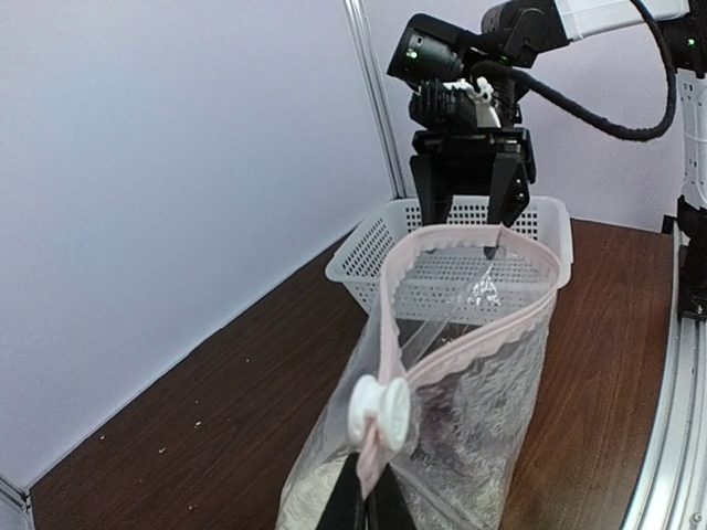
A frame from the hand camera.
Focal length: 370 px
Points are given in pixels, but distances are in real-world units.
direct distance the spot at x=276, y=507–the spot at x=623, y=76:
889 millimetres
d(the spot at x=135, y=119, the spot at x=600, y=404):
802 millimetres
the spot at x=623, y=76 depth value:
517 millimetres
